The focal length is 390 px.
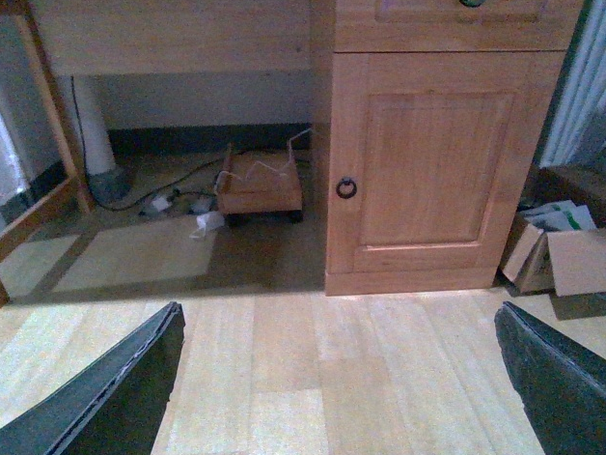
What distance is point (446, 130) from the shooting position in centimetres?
73.1

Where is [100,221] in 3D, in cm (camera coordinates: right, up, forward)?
(-65.9, 1.9, 125.0)

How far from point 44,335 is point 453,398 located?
2.750 ft

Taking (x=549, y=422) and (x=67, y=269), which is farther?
(x=67, y=269)

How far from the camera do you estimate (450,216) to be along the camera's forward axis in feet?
2.705

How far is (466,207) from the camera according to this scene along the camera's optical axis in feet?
2.673

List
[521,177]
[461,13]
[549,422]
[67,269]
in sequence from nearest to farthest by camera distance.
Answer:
[549,422], [461,13], [521,177], [67,269]

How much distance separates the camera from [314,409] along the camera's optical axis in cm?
66.4

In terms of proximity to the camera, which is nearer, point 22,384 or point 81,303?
point 22,384

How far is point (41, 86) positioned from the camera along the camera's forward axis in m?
1.106

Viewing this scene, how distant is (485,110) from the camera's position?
0.714m

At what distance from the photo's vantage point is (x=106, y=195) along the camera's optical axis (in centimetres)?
134.4

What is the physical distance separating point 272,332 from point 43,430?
78.5 cm

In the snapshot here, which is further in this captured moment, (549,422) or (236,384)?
(236,384)

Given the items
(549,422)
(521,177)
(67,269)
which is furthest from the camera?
(67,269)

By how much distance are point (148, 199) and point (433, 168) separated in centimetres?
102.2

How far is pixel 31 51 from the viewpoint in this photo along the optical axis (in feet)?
3.447

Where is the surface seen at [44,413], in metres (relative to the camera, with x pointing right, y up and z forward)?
(-0.044, -0.032, 0.064)

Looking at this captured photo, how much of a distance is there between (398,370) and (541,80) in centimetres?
59.5

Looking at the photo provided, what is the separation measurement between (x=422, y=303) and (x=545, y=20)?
592 mm

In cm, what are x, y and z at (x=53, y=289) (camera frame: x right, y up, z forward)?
(-62.4, -15.5, 95.5)

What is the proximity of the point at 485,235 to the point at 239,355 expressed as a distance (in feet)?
1.933

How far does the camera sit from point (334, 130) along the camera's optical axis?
72.1 centimetres
